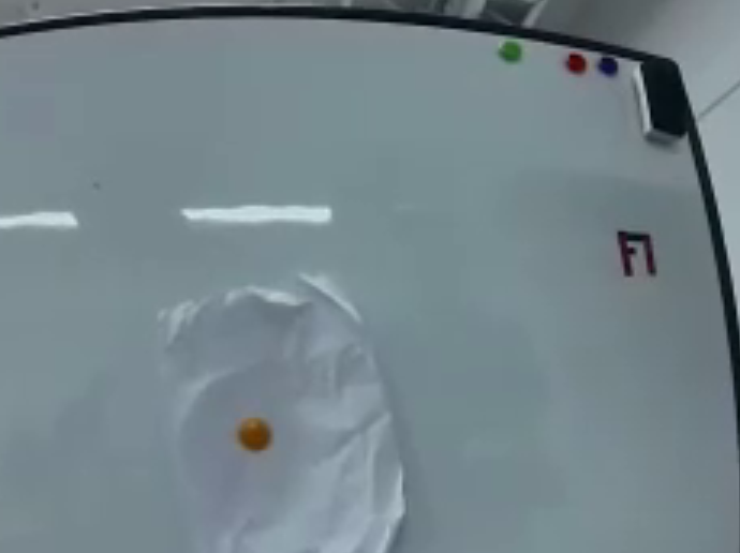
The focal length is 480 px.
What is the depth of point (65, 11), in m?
2.30
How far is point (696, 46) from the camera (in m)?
1.32
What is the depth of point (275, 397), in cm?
47.2
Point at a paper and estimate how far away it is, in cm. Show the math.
Pixel: (275, 390)
Opposite edges: (178, 456), (387, 414)
Span in the image = √((387 - 178)² + (456 - 414)²) = 213 px
Physical span ≈ 20.8 cm
Distance from the camera = focal length × physical span / span in the image = 480 × 20.8 / 213 = 46.9 cm
